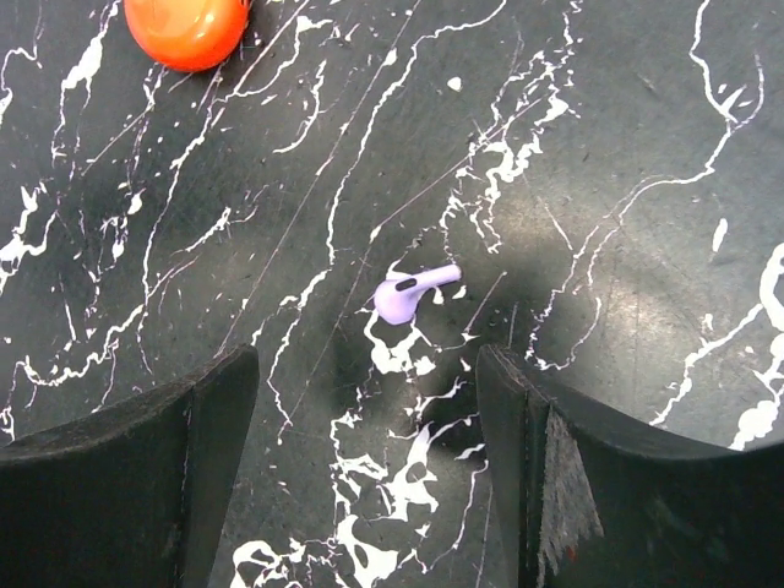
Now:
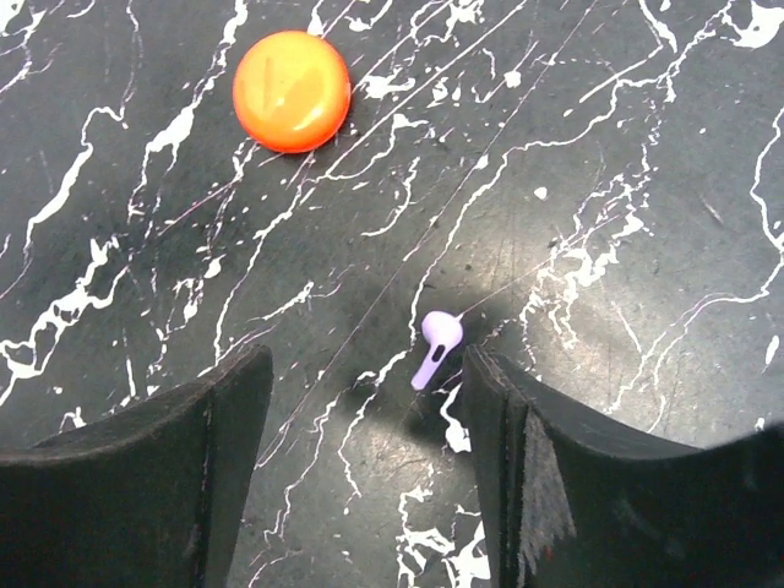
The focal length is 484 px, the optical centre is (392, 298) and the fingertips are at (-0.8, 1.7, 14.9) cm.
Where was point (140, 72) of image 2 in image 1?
[47, 6]
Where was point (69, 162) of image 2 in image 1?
out of view
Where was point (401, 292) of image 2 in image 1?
[316, 209]
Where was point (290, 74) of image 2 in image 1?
out of view
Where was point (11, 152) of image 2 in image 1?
out of view
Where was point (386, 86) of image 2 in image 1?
out of view
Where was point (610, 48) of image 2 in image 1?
out of view
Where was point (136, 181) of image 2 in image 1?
[56, 122]
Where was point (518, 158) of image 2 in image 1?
[429, 48]
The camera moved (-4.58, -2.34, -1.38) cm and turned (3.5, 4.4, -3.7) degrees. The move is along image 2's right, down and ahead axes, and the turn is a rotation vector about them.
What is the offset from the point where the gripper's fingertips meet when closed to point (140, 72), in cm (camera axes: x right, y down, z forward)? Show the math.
Match in image 1: (47, 6)
Lens distortion: small
With the camera's turn undone = (47, 6) rotated by (-3.5, -4.4, 3.7) degrees = (22, 7)
Shift in x = 22 - 140 = -118 px
Pixels from centre = 22 - 392 = -370 px
Depth = (focal length * move right - pixels from centre * move ahead) / shift = (484 * (-4.58) - (-370) * (-1.38)) / (-118) = (-2216.72 - 510.6) / (-118) = -2727.32 / (-118) = 23.1 cm
Right of the camera: about -12.2 cm
Down from the camera: about -10.9 cm
Offset = (right, down, depth) - fingertips = (-12.2, -10.9, 23.1) - (-0.8, 1.7, 14.9) = (-11.4, -12.6, 8.2) cm
If I closed now, would that point be between the fingertips? no
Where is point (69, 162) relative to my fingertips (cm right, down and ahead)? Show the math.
Match in image 1: out of view, so can't triangulate
Depth by eye: about 23.6 cm
Right of the camera: about -16.0 cm
Down from the camera: about -6.7 cm
Offset = (right, down, depth) - fingertips = (-16.0, -6.7, 23.6) - (-0.8, 1.7, 14.9) = (-15.2, -8.4, 8.7) cm
If I closed now, would that point be between the fingertips? no
